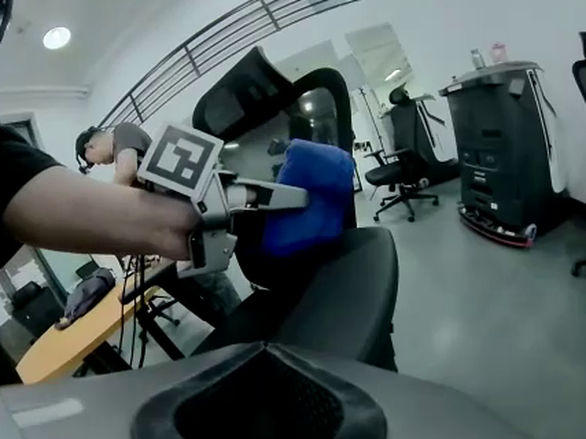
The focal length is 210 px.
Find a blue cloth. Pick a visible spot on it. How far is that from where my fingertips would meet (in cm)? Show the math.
Where the fingertips would meet: at (256, 337), depth: about 10.7 cm
Blue cloth: at (314, 168), depth: about 24.1 cm
Ahead = object depth - fingertip depth = 24.1 - 10.7 = 13.4 cm
Right of the fingertips: about 6.3 cm
Down from the fingertips: about -14.0 cm
Distance = sqrt(ahead^2 + right^2 + down^2) = sqrt(13.4^2 + 6.3^2 + (-14.0)^2) = 20.4 cm
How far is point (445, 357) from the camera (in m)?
0.653
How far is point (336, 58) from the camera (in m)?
2.449
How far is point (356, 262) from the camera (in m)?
0.214
